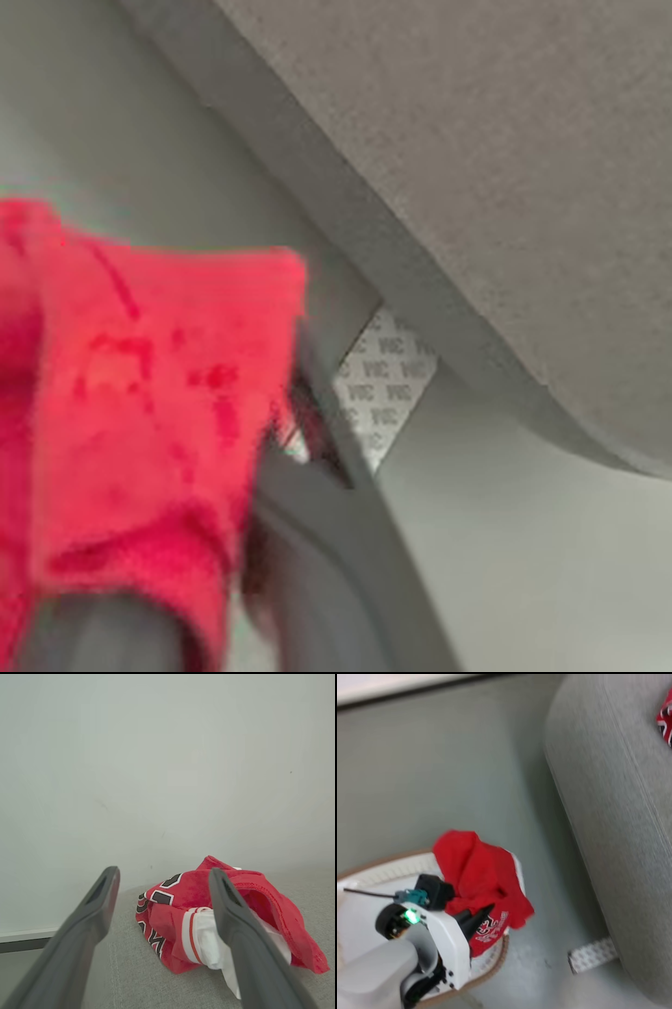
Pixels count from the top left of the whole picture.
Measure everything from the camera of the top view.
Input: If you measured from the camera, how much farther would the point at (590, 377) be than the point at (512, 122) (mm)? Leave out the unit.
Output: 58
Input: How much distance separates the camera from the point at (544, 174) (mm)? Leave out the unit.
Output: 323
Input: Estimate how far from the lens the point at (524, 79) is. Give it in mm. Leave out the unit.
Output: 303
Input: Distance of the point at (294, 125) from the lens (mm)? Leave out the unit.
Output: 351
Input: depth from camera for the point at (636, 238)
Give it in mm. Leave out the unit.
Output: 325
